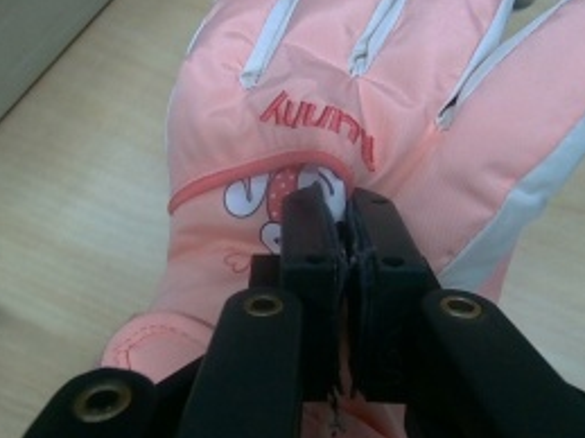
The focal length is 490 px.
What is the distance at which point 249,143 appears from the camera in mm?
149

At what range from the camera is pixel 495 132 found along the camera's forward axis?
0.416 ft

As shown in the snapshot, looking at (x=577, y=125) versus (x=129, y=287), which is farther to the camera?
(x=129, y=287)

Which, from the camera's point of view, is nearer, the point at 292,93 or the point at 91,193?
the point at 292,93

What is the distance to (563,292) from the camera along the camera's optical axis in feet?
0.827

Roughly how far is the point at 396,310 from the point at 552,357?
196 mm

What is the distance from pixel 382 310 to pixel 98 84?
0.270 m

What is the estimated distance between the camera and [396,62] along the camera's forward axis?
151 millimetres

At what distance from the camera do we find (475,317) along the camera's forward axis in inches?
2.77

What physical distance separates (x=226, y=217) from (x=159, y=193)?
133 mm

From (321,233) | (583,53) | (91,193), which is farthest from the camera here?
(91,193)

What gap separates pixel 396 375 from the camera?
8.3 cm

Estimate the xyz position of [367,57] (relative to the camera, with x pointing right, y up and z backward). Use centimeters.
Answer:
(2.4, 5.2, -15.8)

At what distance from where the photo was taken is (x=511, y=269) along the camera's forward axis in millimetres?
256

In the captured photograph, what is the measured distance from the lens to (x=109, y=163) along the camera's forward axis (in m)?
0.269

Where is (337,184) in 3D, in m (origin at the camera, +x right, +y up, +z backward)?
(0.012, 0.010, -0.133)

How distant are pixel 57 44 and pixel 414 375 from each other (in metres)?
0.298

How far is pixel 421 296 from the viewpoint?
0.077 metres

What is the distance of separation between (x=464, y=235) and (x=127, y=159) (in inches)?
7.84

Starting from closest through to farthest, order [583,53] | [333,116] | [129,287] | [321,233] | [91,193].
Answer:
[321,233] < [583,53] < [333,116] < [129,287] < [91,193]

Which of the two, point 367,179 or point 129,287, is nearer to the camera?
point 367,179

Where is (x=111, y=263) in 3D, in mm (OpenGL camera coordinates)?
(-90, -22, -242)

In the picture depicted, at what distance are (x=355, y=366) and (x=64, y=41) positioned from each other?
293 millimetres
